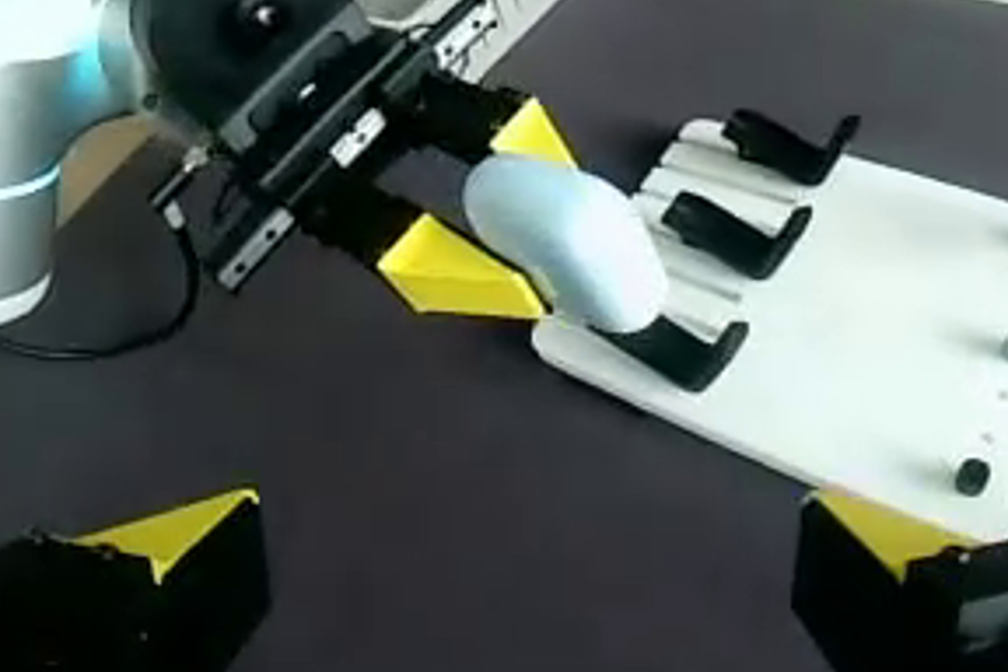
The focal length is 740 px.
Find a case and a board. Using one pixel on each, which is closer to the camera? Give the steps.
Case: at (568, 239), depth: about 16.6 cm
Board: at (876, 327), depth: about 28.4 cm
Compare the depths: 16.6 < 28.4
Closer to the camera: case
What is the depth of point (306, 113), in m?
0.238
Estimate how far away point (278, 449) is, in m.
0.346
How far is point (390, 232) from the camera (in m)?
0.202
